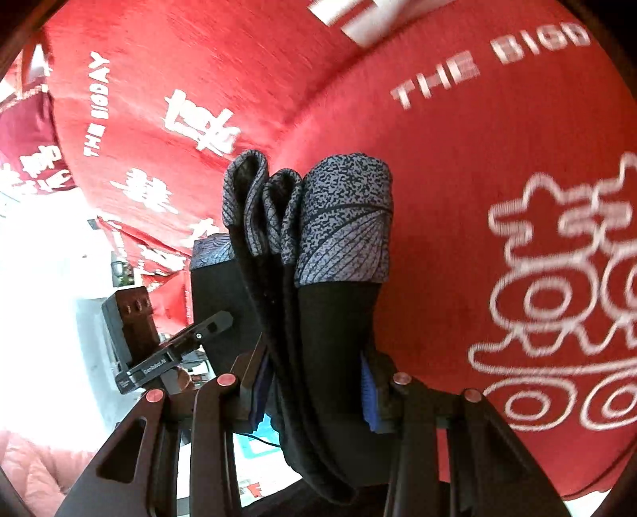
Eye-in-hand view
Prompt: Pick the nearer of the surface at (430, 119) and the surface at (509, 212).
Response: The surface at (509, 212).

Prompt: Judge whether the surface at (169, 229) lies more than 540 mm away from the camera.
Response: Yes.

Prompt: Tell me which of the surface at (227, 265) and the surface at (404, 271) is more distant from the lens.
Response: The surface at (227, 265).

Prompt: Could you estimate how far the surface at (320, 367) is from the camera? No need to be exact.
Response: 97 mm.

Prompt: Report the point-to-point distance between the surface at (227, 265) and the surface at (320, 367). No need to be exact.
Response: 171 mm.

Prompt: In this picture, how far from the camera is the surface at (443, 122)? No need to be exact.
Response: 151 mm.

